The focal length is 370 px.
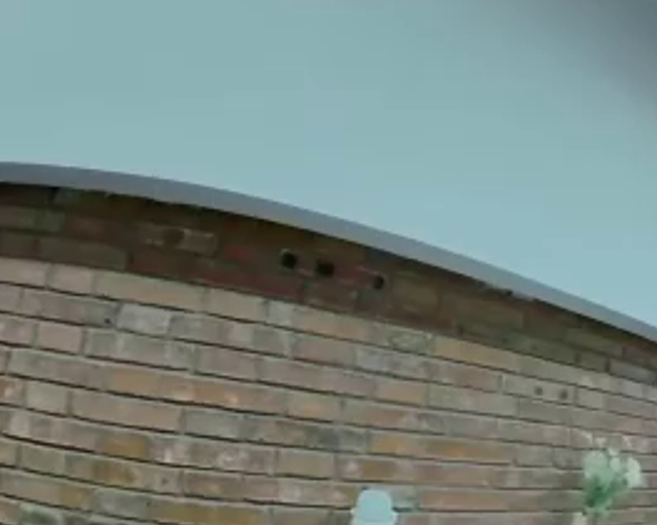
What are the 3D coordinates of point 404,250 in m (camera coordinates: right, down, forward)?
(0.151, -0.029, 0.801)

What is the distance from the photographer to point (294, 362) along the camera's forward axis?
78.9cm

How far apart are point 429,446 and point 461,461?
88 mm

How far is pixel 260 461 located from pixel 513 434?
1.895ft

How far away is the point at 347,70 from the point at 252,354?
2.016ft

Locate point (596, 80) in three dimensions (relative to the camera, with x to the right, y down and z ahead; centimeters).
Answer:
(73.8, -64.1, 101.4)

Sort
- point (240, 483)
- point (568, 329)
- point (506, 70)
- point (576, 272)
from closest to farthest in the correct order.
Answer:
point (240, 483)
point (576, 272)
point (568, 329)
point (506, 70)

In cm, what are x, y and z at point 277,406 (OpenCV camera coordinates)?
(-11.3, 27.4, 75.3)

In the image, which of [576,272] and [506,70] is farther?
[506,70]

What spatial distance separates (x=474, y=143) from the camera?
841mm

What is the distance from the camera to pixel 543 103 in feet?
3.04

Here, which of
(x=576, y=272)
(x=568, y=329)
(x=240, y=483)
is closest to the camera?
(x=240, y=483)

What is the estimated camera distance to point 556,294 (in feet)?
2.55

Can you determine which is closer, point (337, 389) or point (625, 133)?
point (337, 389)

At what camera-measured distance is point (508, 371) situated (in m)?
0.81

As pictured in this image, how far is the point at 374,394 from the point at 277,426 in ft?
0.68

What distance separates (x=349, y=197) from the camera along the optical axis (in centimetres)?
76.4

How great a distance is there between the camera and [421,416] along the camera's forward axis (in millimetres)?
757

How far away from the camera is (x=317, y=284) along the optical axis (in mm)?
852

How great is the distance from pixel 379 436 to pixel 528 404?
1.268 ft

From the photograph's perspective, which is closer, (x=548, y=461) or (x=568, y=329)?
(x=548, y=461)

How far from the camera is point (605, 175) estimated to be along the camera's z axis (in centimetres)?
87.9

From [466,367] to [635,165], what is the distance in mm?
816
